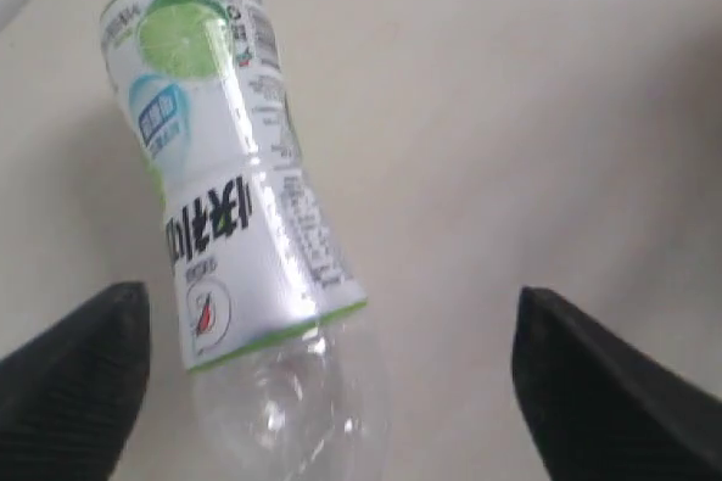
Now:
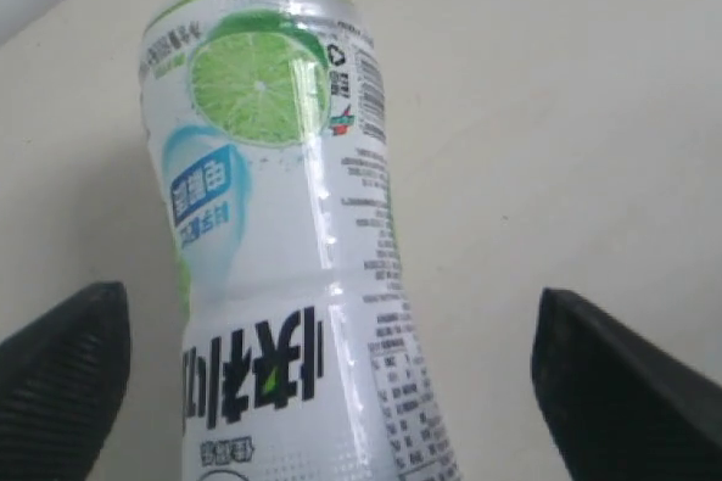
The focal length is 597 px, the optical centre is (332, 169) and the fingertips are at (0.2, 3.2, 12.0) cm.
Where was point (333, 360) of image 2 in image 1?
[257, 203]
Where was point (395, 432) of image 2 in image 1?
[301, 240]
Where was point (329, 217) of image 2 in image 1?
[244, 120]
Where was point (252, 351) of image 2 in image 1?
[207, 208]
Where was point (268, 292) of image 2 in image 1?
[212, 172]
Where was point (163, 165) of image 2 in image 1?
[130, 107]
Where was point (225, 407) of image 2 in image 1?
[196, 245]
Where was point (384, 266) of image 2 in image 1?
[286, 148]
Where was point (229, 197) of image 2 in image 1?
[178, 118]
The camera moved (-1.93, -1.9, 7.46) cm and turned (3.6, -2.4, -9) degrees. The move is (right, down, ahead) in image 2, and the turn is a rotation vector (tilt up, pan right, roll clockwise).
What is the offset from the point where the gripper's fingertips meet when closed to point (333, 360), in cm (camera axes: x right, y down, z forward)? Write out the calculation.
In image 1: (257, 203)
Lens distortion: small
Without the rotation = (257, 203) rotated by (-3.6, 2.4, 9) degrees = (275, 230)
Shift in y = 230 - 360 = -130 px
Pixels from centre = 230 - 169 = 61 px
Depth = (focal length · move down - pixels from centre · move ahead) / shift = (597 · (-1.9) - 61 · 7.46) / (-130) = (-1134.3 - 455.06) / (-130) = -1589.36 / (-130) = 12.2 cm
Right of the camera = (x - centre x) · depth / focal length = (333 - 332) · 12.2 / 597 = 0.0 cm
Down from the camera = (y - centre y) · depth / focal length = (360 - 169) · 12.2 / 597 = 3.9 cm
From the fingertips = (right, down, depth) - fingertips = (0.0, 3.9, 12.2) - (0.2, 3.2, 12.0) = (-0.2, 0.7, 0.2) cm
Between the fingers? yes
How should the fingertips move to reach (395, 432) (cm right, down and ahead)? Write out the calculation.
In image 1: (301, 240)
Lens distortion: small
Without the rotation = (301, 240) rotated by (-3.6, 2.4, 9) degrees = (312, 274)
Shift in y = 274 - 432 = -158 px
Pixels from centre = 274 - 169 = 105 px
Depth = (focal length · move down - pixels from centre · move ahead) / shift = (597 · (-1.9) - 105 · 7.46) / (-158) = (-1134.3 - 783.3) / (-158) = -1917.6 / (-158) = 12.1 cm
Right of the camera = (x - centre x) · depth / focal length = (395 - 332) · 12.1 / 597 = 1.3 cm
Down from the camera = (y - centre y) · depth / focal length = (432 - 169) · 12.1 / 597 = 5.3 cm
From the fingertips = (right, down, depth) - fingertips = (1.3, 5.3, 12.1) - (0.2, 3.2, 12.0) = (1.1, 2.1, 0.1) cm
Between the fingers? no
